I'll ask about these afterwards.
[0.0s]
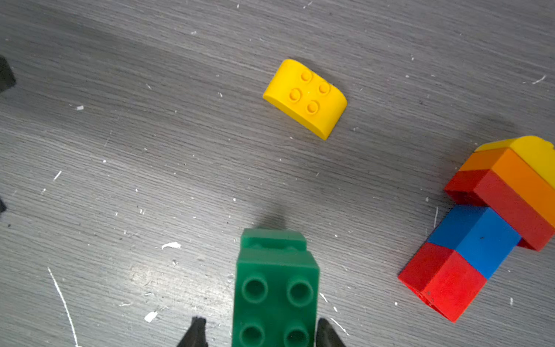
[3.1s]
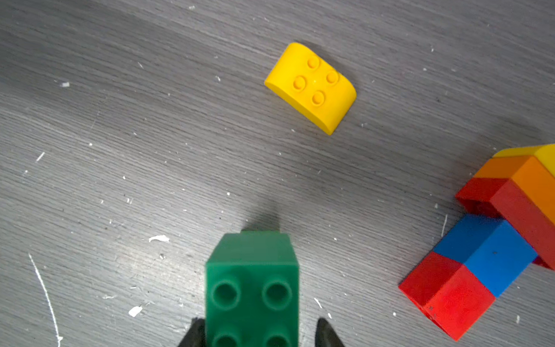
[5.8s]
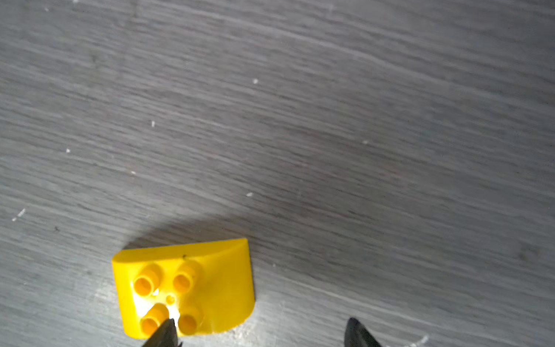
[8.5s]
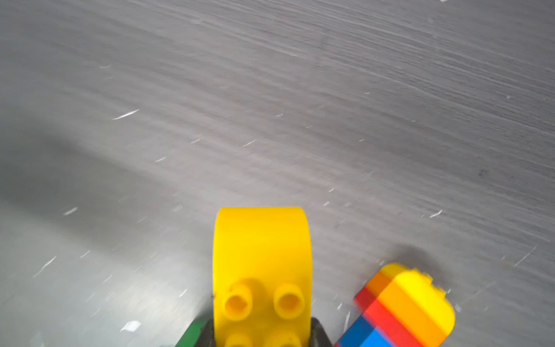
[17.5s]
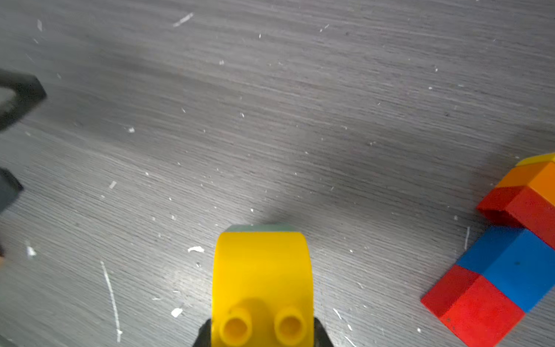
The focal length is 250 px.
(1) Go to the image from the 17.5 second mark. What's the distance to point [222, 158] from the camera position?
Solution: 23.2 cm
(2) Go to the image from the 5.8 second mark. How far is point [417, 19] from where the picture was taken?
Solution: 10.8 cm
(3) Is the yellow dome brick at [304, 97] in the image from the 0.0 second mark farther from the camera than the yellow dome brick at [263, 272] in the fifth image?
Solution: yep
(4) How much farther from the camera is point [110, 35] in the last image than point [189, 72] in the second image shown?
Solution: 7.4 cm
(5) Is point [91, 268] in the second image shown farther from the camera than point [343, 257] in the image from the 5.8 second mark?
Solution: yep
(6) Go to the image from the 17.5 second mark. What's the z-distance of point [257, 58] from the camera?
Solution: 23.4 cm
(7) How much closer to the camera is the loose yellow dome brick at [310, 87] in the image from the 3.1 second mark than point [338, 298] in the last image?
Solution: 2.9 cm
